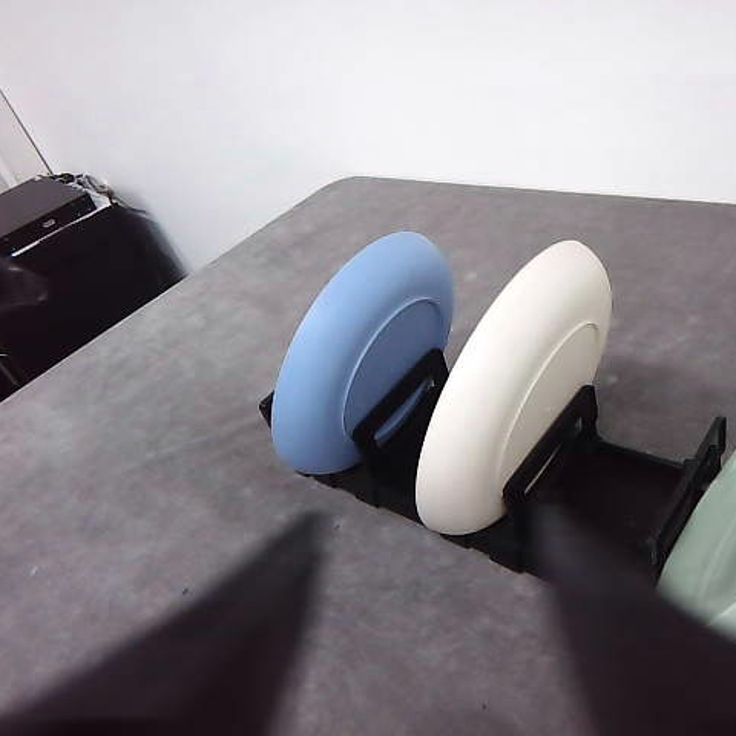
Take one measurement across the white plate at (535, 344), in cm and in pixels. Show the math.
Real span ~ 18.3 cm
Opposite edges: (422, 521), (597, 257)
Span in the image = sqrt((597 - 422)**2 + (521 - 257)**2) = 317 px
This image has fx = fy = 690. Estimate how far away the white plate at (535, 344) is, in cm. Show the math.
Distance = focal length * real span / span in the image = 690 * 18.3 / 317 = 39.8 cm
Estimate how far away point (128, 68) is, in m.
1.360
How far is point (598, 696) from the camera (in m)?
0.092
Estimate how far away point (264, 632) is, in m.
0.087
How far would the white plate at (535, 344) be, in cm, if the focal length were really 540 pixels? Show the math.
Distance = focal length * real span / span in the image = 540 * 18.3 / 317 = 31.2 cm
